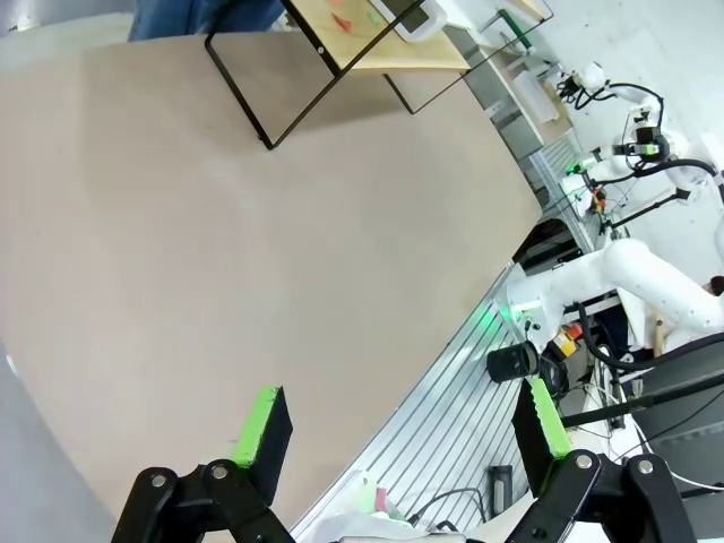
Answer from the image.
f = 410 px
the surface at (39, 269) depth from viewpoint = 289 millimetres.
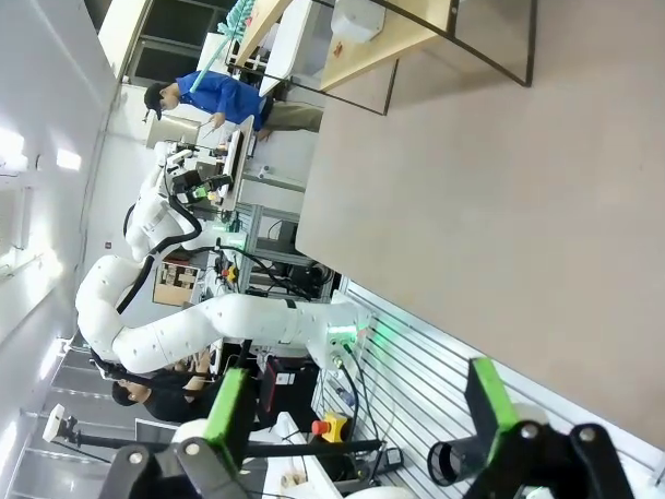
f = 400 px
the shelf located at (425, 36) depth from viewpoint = 434 millimetres.
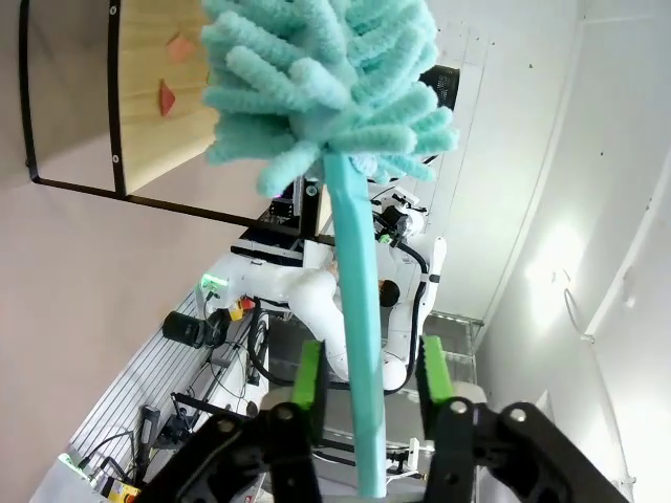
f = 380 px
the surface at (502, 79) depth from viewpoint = 2950 millimetres.
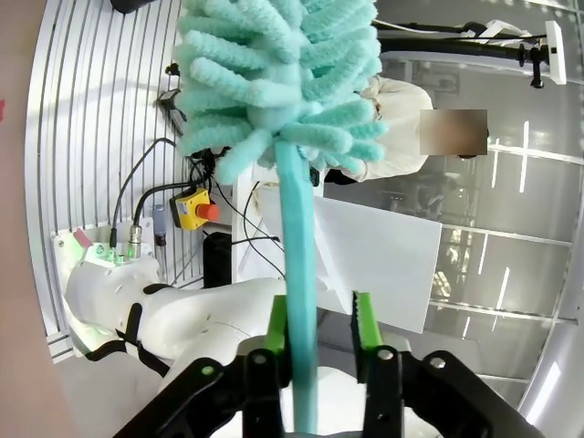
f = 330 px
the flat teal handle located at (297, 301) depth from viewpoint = 114 millimetres.
